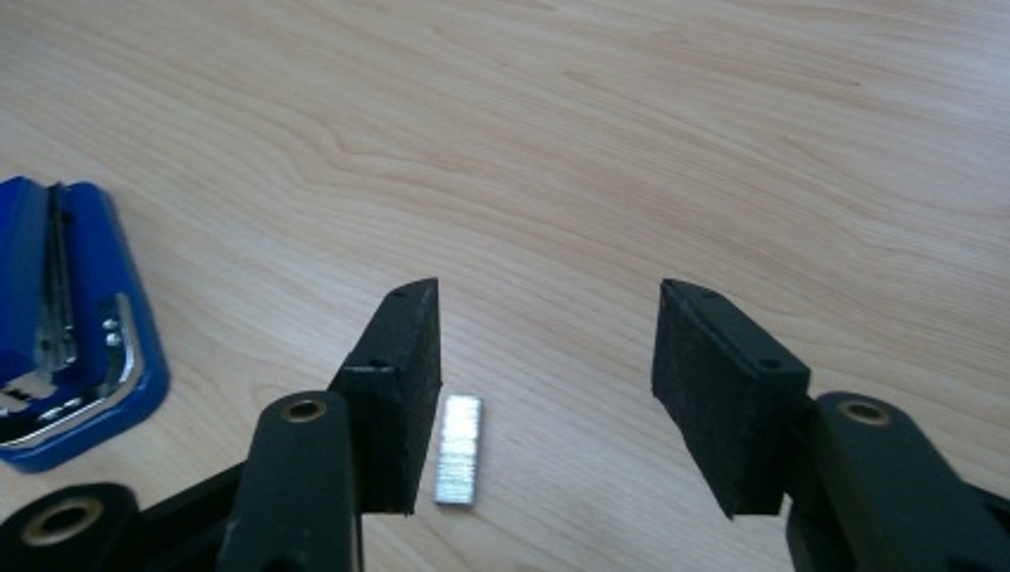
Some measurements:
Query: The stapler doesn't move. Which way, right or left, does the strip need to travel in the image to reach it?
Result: Left
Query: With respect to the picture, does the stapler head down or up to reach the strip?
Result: Down
